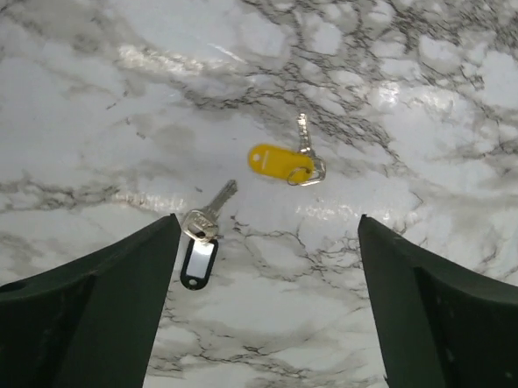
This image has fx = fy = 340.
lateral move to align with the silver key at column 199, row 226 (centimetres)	5.6 to the left
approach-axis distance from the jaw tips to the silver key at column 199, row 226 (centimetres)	5.7
